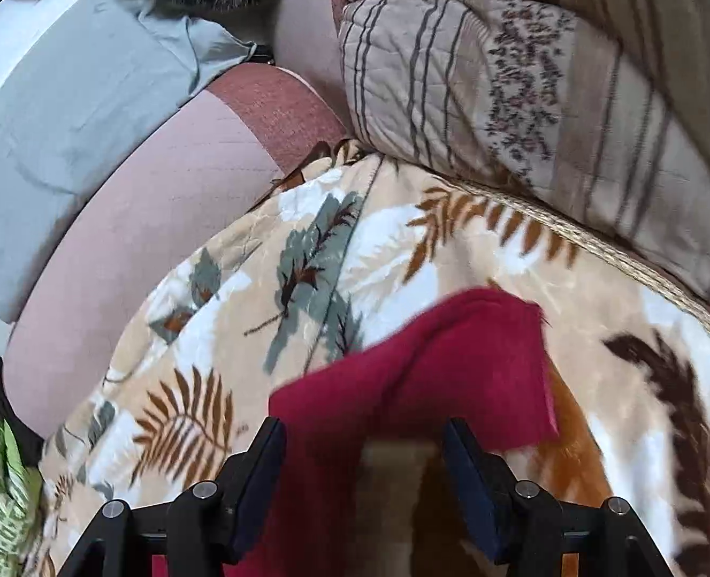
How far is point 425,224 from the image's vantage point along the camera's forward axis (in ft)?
0.820

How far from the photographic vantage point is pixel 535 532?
0.164 feet

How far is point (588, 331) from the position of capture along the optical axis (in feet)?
0.453

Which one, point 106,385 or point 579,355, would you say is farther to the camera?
point 106,385

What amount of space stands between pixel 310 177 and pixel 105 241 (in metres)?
0.274

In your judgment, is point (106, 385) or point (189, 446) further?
point (106, 385)

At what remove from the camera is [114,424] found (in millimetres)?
270

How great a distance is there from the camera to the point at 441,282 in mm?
207

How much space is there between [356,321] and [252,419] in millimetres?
100

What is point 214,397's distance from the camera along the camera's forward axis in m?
0.246

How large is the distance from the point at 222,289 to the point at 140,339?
0.489 ft

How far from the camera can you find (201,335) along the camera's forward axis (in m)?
0.285

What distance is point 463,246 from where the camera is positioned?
208 millimetres

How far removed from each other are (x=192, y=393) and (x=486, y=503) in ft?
0.906

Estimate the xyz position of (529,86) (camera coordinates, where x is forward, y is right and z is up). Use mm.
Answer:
(168, 113, 140)

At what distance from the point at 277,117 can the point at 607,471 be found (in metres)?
0.438

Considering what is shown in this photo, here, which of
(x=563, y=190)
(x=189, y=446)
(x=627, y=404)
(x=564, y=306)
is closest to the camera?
(x=627, y=404)

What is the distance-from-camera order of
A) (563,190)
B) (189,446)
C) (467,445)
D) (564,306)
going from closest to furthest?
1. (467,445)
2. (564,306)
3. (563,190)
4. (189,446)

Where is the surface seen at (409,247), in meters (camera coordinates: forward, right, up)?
(0.243, 0.040, 0.031)

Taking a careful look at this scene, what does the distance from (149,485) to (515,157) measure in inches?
16.34

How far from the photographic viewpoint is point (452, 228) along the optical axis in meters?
0.223

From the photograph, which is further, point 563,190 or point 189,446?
point 189,446

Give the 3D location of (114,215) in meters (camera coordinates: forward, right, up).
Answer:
(0.337, -0.307, 0.107)
